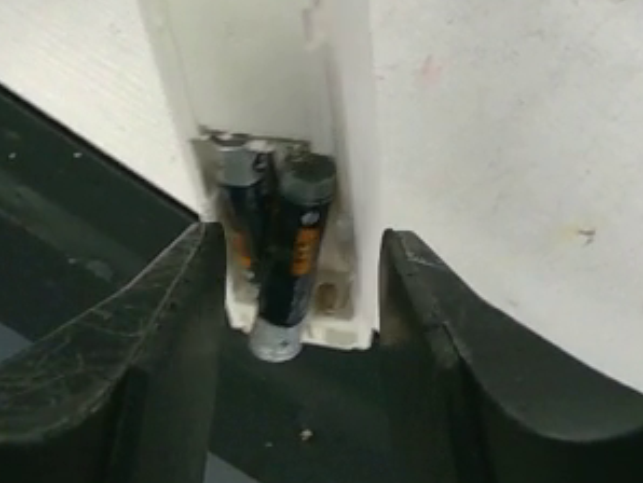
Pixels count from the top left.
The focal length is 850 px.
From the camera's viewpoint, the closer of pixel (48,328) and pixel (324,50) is pixel (324,50).
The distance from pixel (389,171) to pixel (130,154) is 12.0 centimeters.
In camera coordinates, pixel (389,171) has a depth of 36.7 centimeters.
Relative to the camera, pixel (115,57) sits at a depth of 36.0 centimeters.
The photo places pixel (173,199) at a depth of 40.0 centimeters.
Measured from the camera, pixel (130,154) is 38.9 centimeters away.
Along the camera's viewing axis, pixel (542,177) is 35.4 centimeters out.
